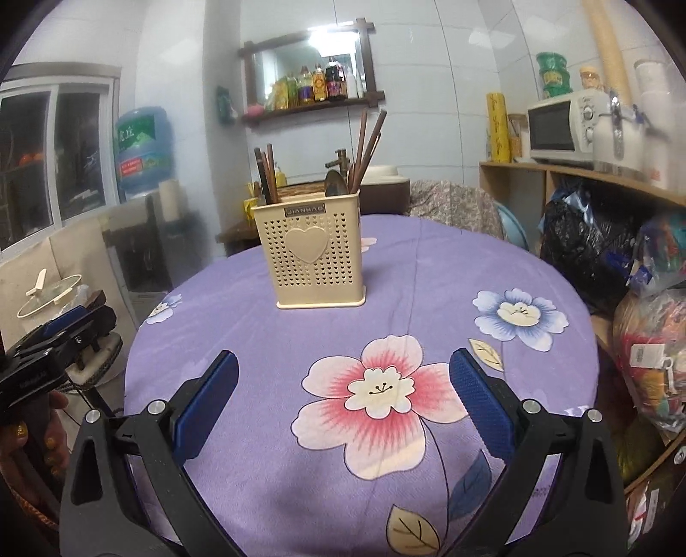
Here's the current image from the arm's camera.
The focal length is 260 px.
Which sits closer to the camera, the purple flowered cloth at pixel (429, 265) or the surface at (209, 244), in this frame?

Between the purple flowered cloth at pixel (429, 265) and the surface at (209, 244), the one closer to the camera is the purple flowered cloth at pixel (429, 265).

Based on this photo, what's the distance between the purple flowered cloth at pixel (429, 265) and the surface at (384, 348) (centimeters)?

In the real scene, the purple flowered cloth at pixel (429, 265) and the surface at (384, 348) are separated by 24.0 centimetres, point to point.

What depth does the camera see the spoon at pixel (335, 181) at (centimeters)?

The camera depth at the spoon at pixel (335, 181) is 35.5 centimetres.

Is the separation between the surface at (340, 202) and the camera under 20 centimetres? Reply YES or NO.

NO.

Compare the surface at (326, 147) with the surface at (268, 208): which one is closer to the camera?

Comparing the surface at (326, 147) with the surface at (268, 208), the nearer to the camera is the surface at (268, 208).

